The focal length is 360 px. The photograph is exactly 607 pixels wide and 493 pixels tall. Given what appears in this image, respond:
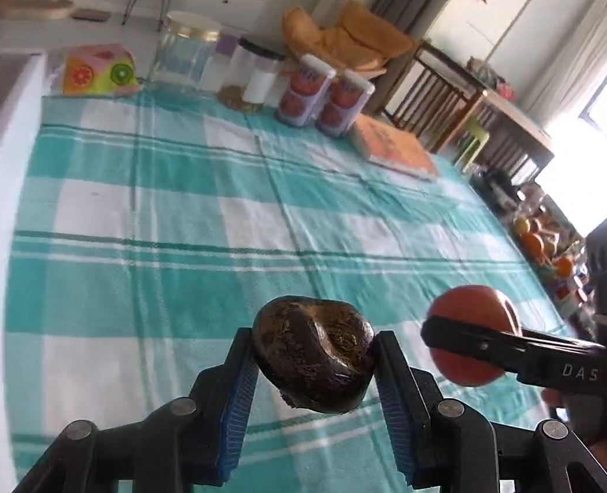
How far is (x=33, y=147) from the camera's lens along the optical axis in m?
0.303

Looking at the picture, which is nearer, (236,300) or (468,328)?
(468,328)

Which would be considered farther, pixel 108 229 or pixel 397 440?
pixel 108 229

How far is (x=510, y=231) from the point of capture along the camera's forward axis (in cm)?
92.8

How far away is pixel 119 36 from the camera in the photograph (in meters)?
1.685

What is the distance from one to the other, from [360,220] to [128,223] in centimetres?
30.8

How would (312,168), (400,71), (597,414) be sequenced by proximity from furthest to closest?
(400,71) > (312,168) > (597,414)

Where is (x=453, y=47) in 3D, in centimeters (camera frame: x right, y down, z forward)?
(113.9, -152.8, 228.3)

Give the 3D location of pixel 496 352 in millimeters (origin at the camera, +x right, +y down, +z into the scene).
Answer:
(94, 52, 153)

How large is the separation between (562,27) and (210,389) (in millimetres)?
3903

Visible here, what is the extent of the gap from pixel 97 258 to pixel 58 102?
26.6 centimetres

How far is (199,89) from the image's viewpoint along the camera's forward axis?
0.512 m

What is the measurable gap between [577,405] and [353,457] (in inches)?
6.94

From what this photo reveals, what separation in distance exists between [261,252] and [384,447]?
223 millimetres

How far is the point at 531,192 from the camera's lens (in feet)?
3.862

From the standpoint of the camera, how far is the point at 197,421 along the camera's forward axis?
76 millimetres

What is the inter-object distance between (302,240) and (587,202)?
3.288 m

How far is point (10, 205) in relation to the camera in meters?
0.220

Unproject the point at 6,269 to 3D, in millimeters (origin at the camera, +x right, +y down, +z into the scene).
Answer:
(-235, 18, 211)

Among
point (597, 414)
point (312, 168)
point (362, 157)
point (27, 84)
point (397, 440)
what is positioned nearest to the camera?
point (397, 440)

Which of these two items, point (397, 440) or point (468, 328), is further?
point (468, 328)

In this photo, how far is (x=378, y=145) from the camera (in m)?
0.660

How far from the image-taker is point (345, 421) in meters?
0.275
